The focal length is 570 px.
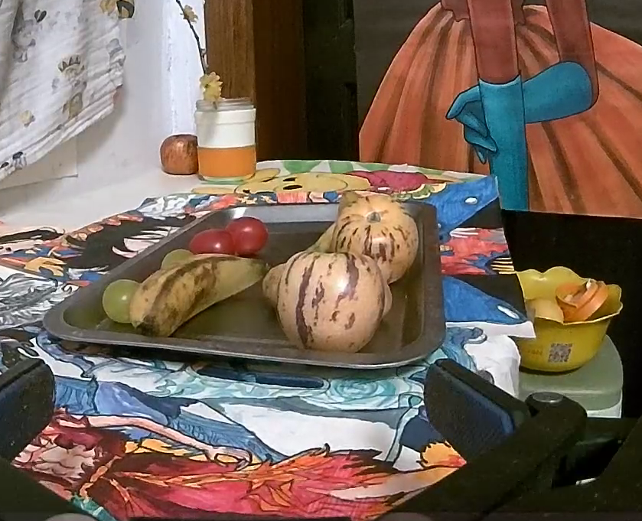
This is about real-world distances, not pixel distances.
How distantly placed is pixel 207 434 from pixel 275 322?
109mm

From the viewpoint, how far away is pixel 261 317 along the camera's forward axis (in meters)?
0.316

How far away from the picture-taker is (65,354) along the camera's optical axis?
0.871 ft

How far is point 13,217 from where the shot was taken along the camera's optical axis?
1.815ft

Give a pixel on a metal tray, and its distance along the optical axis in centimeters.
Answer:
[425,311], 28.2 centimeters

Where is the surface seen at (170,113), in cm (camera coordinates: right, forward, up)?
(-23.2, 85.1, 22.9)

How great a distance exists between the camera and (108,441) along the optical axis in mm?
198

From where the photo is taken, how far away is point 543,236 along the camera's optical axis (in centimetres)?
94.2

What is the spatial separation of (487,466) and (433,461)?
12.4 cm

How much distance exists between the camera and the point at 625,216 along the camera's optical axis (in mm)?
884

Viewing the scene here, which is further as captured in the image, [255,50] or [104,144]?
[255,50]

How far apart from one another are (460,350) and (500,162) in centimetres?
73.8

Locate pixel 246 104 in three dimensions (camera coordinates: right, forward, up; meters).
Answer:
(-0.095, 0.731, 0.205)

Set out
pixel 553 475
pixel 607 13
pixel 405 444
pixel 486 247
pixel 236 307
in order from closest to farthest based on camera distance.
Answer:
pixel 553 475 < pixel 405 444 < pixel 236 307 < pixel 486 247 < pixel 607 13

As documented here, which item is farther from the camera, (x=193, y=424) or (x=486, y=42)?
(x=486, y=42)

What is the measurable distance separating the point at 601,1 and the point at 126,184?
80.0 centimetres

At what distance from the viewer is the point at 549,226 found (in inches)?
36.80

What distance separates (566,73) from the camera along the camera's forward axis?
85.0cm

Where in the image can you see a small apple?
[180, 154]
